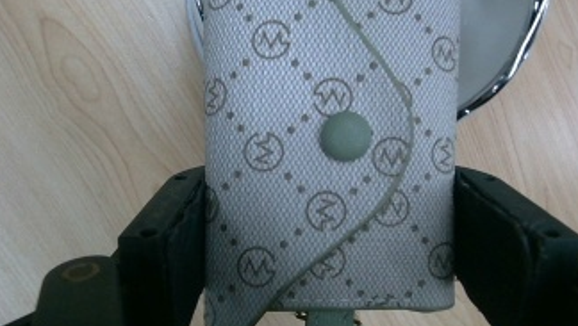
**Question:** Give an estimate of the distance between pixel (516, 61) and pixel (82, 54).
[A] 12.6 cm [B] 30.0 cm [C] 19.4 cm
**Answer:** C

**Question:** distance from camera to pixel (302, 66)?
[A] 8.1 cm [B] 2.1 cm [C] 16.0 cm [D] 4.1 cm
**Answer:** A

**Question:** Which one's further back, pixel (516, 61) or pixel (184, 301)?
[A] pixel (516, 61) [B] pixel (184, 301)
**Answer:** A

